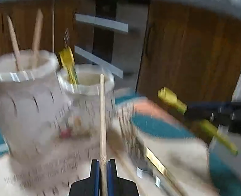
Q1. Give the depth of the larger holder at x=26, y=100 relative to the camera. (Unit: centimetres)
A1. 17.6

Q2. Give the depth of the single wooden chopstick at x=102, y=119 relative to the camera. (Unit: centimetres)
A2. 15.6

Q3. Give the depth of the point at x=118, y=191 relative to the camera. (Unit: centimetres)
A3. 8.5

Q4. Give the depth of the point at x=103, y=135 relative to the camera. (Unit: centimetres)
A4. 14.6

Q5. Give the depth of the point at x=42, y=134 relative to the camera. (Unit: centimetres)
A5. 19.9

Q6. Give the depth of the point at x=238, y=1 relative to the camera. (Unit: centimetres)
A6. 48.1

